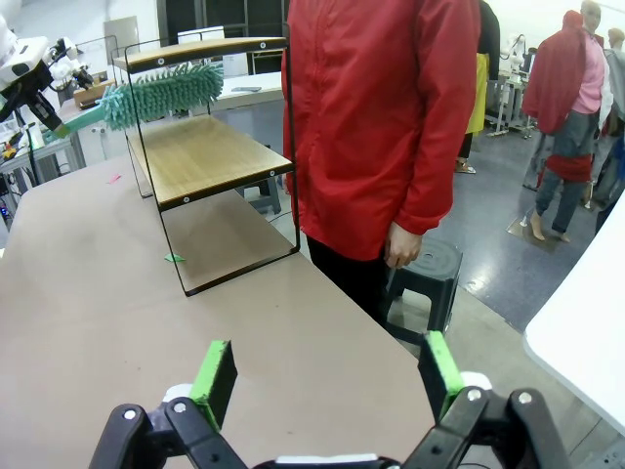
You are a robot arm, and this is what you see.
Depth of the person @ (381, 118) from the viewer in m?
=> 0.59 metres
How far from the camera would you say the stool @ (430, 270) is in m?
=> 1.21 metres
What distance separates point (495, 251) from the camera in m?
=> 1.93 metres
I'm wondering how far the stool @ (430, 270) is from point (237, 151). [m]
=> 0.88 metres
